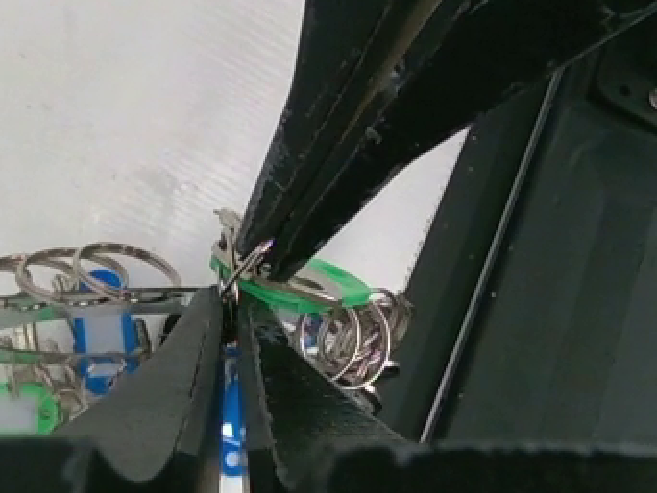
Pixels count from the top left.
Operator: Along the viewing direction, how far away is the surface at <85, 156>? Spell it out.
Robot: three hundred four millimetres
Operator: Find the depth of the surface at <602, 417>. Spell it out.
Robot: three hundred forty-three millimetres
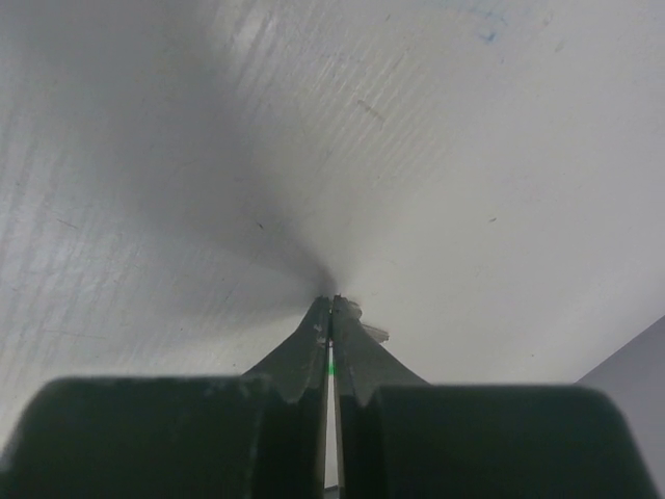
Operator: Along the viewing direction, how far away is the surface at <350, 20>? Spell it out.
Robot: eighty-nine millimetres
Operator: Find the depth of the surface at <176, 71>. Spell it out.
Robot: eighty-one millimetres
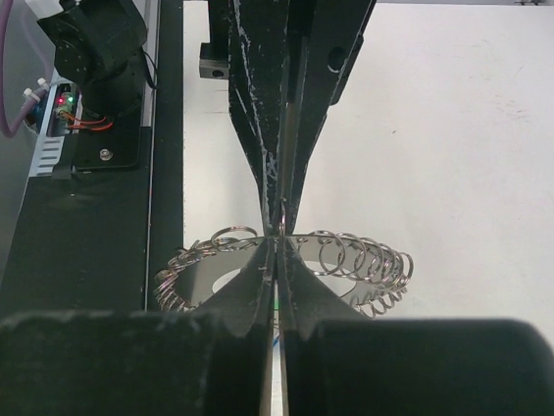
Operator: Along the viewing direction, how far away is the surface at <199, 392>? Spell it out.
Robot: thirty millimetres
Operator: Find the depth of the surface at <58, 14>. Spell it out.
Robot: three hundred thirty-four millimetres
